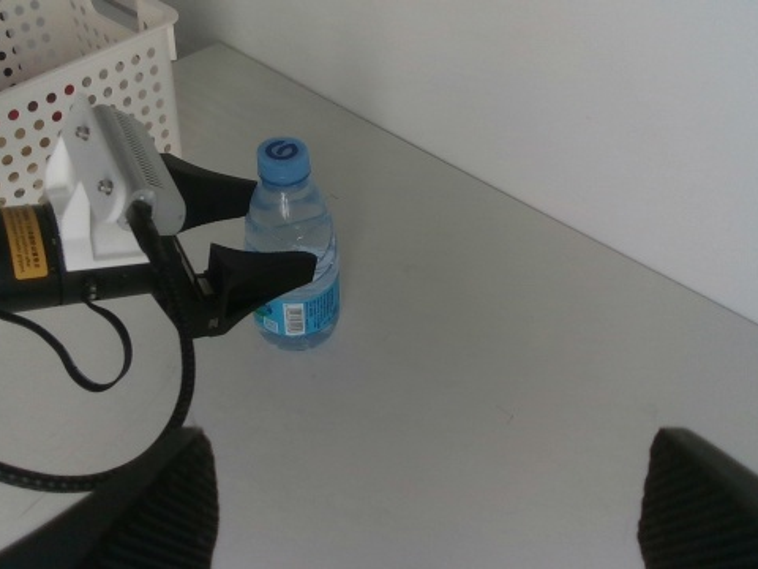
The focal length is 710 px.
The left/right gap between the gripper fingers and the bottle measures 7.4 centimeters to the left.
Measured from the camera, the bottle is 45.3 centimeters away.
